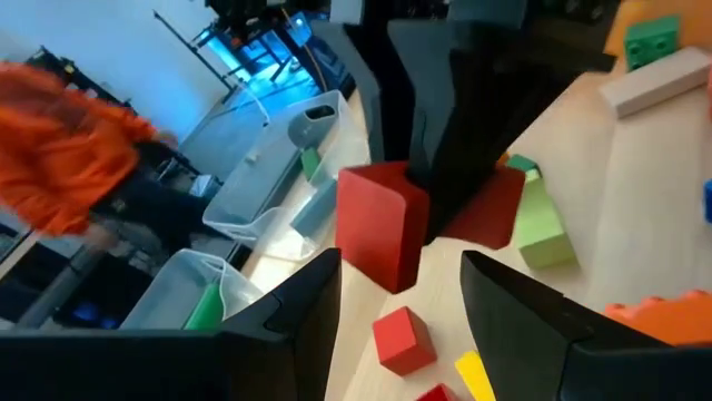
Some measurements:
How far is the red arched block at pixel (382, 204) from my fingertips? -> 20 mm in a straight line.
